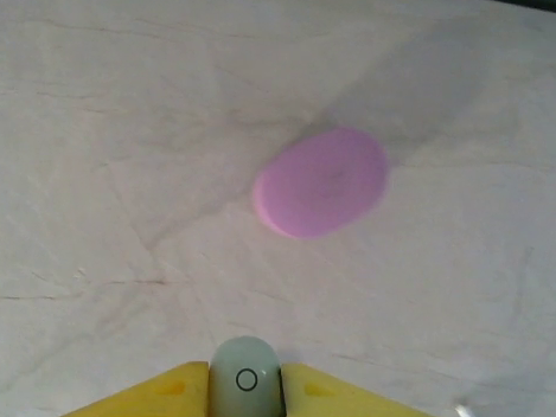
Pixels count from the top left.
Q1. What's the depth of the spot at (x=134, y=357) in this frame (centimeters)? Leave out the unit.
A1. 20.2

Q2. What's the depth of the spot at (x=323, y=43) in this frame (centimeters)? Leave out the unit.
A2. 22.9

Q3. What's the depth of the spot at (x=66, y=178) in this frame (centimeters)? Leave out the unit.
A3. 19.6

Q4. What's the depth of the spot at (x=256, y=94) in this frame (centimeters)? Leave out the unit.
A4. 21.9

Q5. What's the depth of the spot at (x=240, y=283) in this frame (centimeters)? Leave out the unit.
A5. 21.5

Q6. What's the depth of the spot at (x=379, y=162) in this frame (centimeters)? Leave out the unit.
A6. 20.6

